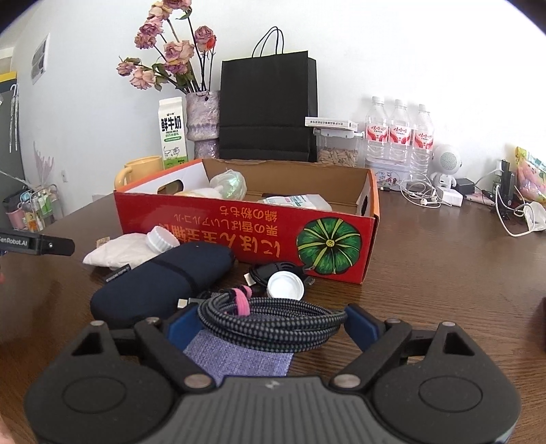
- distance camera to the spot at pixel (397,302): 213 millimeters
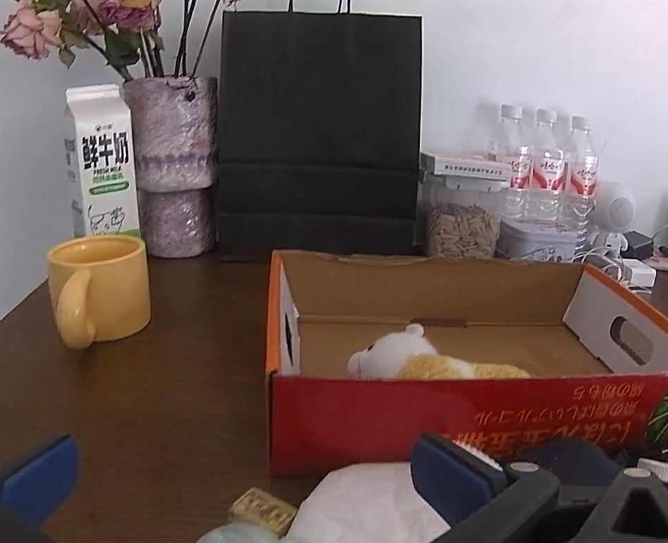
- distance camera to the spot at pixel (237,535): 180 millimeters
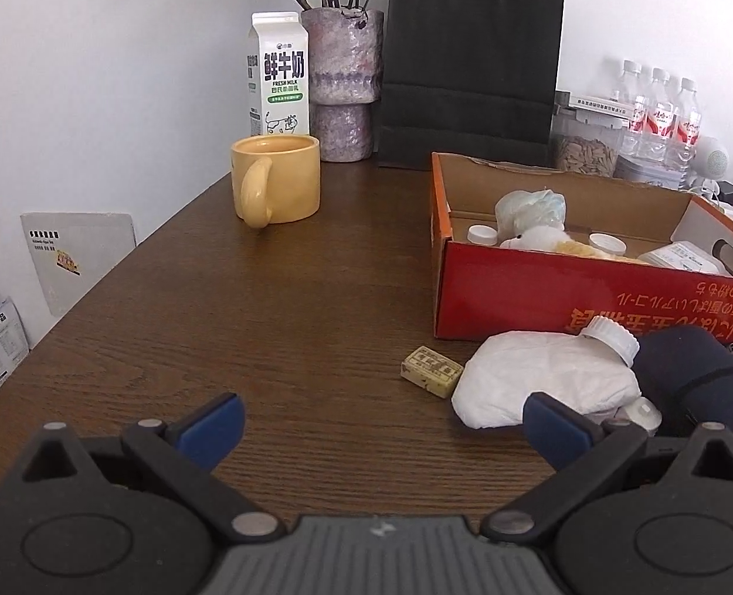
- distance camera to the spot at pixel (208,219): 458 millimeters
